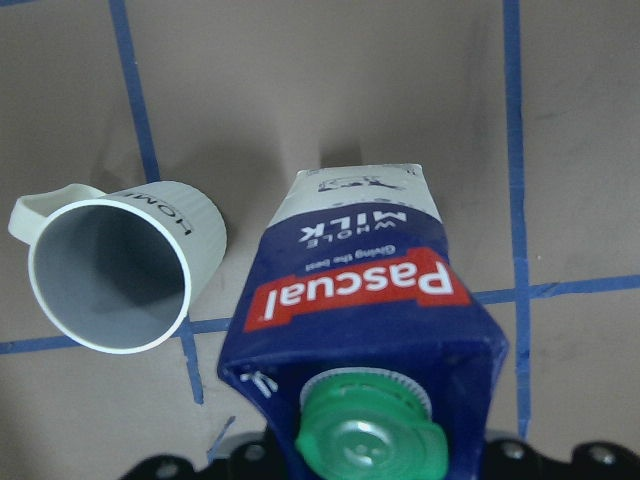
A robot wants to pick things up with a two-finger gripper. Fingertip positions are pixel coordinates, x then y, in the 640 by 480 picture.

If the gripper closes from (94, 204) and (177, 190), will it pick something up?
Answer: No

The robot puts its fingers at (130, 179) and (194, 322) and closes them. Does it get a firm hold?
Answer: Yes

